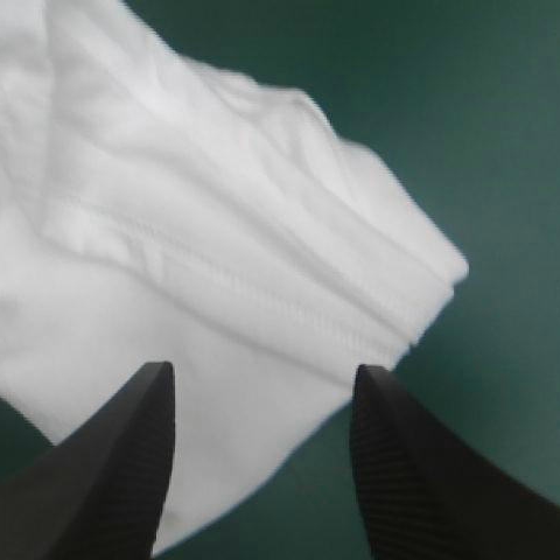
After a 0.08 meters push forward along its pointing axis, is the end effector still shy of the T-shirt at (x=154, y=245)? Answer yes or no.
=> Yes.
How far must I translate sideways so my jaws align with the T-shirt (meters)?
=> 0.040 left
